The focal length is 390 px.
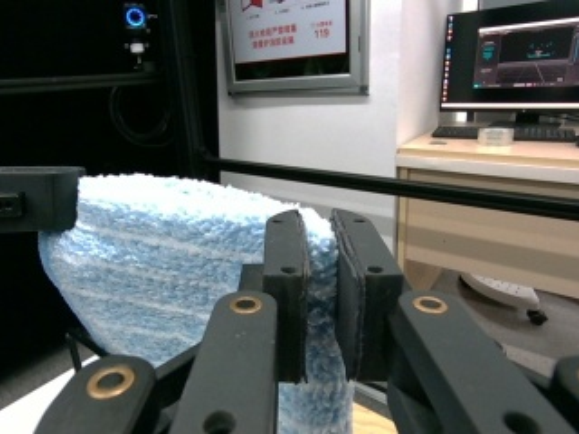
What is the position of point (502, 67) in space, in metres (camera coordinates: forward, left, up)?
(1.432, -0.771, 0.542)

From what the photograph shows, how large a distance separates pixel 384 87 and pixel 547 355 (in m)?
1.101

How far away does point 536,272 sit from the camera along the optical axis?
1.223m

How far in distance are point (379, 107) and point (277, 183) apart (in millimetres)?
559

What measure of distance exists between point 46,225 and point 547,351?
1.689m

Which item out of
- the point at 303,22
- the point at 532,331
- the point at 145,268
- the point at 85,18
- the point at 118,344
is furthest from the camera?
the point at 532,331

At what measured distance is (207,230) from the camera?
0.127m

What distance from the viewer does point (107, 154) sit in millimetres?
1389

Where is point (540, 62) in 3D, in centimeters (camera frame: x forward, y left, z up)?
(135.7, -86.1, 53.2)

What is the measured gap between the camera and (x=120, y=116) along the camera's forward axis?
1388 mm

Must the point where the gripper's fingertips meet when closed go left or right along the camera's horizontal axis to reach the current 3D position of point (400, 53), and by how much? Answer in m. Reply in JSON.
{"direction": "right", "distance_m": 0.338}

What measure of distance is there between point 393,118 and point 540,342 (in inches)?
39.22

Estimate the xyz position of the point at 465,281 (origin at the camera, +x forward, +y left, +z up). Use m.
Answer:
(1.775, -0.791, -0.288)

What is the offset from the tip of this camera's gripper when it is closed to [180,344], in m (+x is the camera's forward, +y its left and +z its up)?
(0.043, 0.050, -0.044)

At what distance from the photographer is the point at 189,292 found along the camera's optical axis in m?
0.138

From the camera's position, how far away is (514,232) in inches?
48.38

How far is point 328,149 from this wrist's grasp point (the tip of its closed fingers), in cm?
138.1

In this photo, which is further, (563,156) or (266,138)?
(266,138)

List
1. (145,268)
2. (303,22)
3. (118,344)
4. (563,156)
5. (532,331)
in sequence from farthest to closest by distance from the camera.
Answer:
1. (532,331)
2. (303,22)
3. (563,156)
4. (118,344)
5. (145,268)

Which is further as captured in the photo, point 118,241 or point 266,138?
point 266,138

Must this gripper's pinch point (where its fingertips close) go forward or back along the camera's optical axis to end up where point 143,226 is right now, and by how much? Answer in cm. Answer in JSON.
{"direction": "forward", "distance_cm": 3.3}

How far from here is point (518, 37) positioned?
1.374m

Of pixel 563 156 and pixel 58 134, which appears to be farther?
pixel 58 134

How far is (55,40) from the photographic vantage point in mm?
1149

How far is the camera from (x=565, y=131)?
1311 millimetres

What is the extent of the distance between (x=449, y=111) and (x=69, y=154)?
1.432 meters

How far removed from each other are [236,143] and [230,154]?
6.4 centimetres
